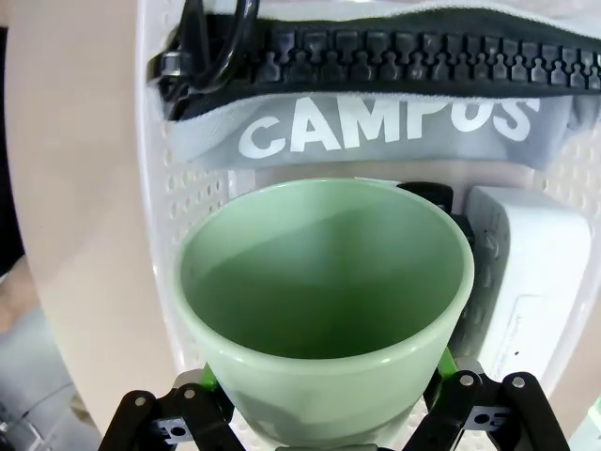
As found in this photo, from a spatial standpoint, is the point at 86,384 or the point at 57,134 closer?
the point at 57,134

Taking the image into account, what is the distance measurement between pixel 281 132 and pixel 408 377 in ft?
0.392

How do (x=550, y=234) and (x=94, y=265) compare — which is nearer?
(x=550, y=234)

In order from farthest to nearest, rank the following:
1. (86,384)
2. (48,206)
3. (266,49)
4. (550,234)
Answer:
(86,384), (48,206), (550,234), (266,49)

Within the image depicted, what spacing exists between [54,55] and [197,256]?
23.3 centimetres

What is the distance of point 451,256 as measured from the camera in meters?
0.102

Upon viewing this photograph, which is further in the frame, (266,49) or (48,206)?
(48,206)

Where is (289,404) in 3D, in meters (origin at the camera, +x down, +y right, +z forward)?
(0.043, -0.005, 0.082)

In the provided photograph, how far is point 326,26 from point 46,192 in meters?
0.269

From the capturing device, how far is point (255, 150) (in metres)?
0.162

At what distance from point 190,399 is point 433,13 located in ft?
0.471

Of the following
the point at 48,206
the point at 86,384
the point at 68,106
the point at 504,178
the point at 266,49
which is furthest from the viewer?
the point at 86,384

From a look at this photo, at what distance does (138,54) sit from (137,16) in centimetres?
2.8

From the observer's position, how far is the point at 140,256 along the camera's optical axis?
9.28 inches

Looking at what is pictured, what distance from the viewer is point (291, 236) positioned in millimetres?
139

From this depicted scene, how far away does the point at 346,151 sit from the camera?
0.166 m

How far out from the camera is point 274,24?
0.081 metres

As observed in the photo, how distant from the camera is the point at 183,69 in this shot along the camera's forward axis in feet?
0.282

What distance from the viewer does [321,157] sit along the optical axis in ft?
0.554

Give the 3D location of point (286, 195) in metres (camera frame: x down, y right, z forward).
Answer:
(-0.018, -0.008, 0.132)

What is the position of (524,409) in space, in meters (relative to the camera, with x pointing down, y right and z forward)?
(0.052, 0.068, 0.082)

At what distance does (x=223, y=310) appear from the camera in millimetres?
125

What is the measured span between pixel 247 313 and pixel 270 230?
0.037 metres
